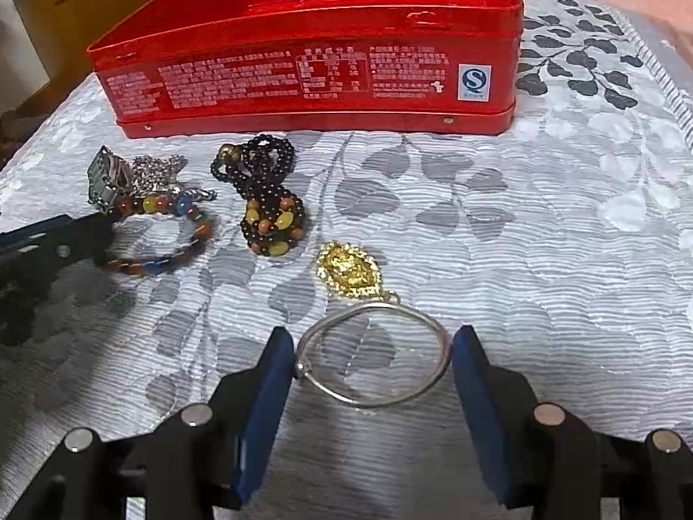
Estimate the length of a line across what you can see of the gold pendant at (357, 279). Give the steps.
Actual span ≈ 2.0 cm
Edge pixels: (355, 299), (361, 248)
Span in pixels = √((361 − 355)² + (299 − 248)²) = 51 px
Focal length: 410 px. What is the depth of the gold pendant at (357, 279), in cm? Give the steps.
Depth = focal length × actual span / span in pixels = 410 × 2.0 / 51 = 16.1 cm
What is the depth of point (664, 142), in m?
0.187
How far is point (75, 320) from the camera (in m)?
0.150
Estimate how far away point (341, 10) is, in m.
0.158
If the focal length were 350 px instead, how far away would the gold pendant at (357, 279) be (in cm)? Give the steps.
Depth = focal length × actual span / span in pixels = 350 × 2.0 / 51 = 13.7 cm
